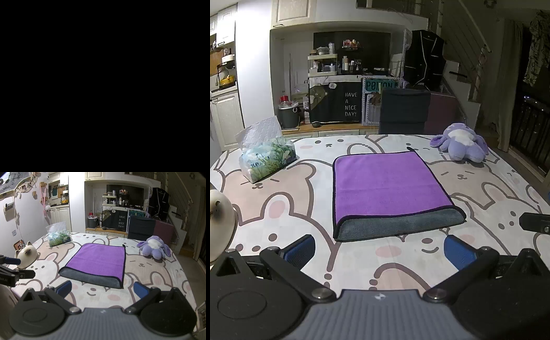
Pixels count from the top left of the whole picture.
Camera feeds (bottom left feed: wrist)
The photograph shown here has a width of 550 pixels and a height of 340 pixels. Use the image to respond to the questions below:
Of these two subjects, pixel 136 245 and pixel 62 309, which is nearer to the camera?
pixel 62 309

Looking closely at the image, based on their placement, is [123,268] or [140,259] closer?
[123,268]

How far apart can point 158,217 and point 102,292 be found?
81.68 inches

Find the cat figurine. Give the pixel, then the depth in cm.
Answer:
[26,256], 43.4 cm

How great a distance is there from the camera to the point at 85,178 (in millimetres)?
1558

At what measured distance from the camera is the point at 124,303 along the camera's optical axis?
322 millimetres

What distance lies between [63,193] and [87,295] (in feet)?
8.719

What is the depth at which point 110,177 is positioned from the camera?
146.8cm

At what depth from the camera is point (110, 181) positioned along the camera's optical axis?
1666 mm

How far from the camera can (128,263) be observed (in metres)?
0.507

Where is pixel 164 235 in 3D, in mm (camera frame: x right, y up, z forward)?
(1292, 516, 1685)

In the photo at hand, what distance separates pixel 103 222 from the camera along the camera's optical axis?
2276 mm

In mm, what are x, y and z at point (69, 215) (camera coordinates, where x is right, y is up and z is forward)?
(-904, 1167, 2261)

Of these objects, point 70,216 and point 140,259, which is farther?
point 70,216

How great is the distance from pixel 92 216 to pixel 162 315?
251.7 centimetres

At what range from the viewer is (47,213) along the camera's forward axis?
1.085 m

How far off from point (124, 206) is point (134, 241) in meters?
1.605

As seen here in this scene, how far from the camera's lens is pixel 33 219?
34.90 inches
